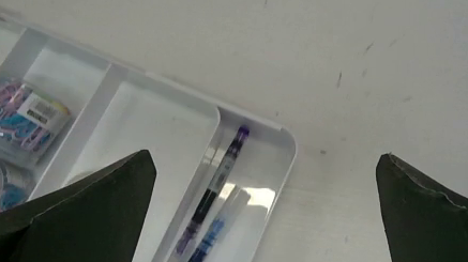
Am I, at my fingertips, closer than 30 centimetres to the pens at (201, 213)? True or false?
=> True.
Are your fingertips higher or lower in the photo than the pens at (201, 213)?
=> Higher.
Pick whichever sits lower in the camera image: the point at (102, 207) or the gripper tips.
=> The point at (102, 207).
